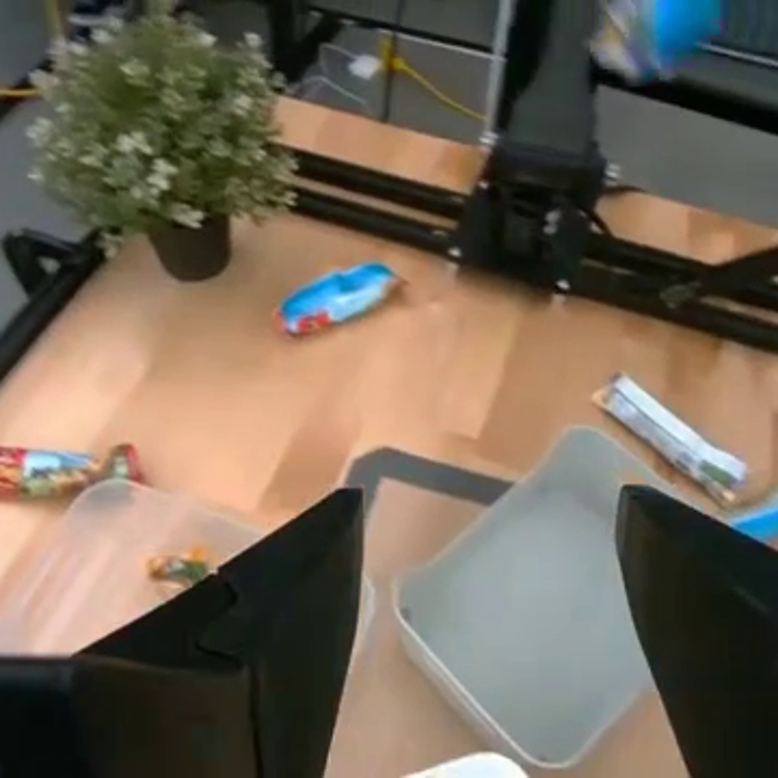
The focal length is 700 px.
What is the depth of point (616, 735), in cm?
45.2
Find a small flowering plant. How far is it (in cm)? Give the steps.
Position in the image: (156, 152)
Opposite edges: (31, 126), (272, 107)
Apparent span = sqrt((272 - 31)^2 + (126 - 107)^2) = 242 px
Real span ≈ 18.4 cm
Depth = focal length * real span / apparent span = 700 * 18.4 / 242 = 53.2 cm
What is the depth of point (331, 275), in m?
0.635
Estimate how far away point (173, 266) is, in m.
0.641
